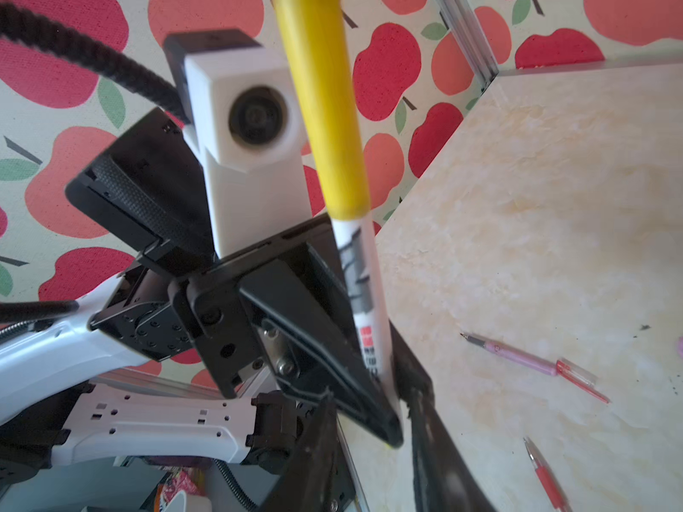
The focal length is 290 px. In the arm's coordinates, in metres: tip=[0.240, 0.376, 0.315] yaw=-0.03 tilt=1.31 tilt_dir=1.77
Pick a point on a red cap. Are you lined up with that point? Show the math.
Red cap: at (580, 379)
Spot straight below the gripper: (369, 406)
Error right in the picture ≈ 0.033 m
Error up in the picture ≈ 0.080 m
Picture right, in the arm's axes = (cos(yaw), sin(yaw)) = (cos(-0.03), sin(-0.03)) = (1.000, -0.030)
Picture up, in the arm's axes = (-sin(yaw), cos(yaw)) = (0.030, 1.000)
Move = error right × picture right + error up × picture up = 0.033 × (1.000, -0.030) + 0.080 × (0.030, 1.000) = (0.035, 0.079) m
Goal = tip + move = (0.240, 0.376) + (0.035, 0.079) = (0.275, 0.455) m
Length of the move = √(0.035² + 0.079²) = 0.086 m
Lined up (within 0.02 m)? 0.086 ≥ 0.02, so no
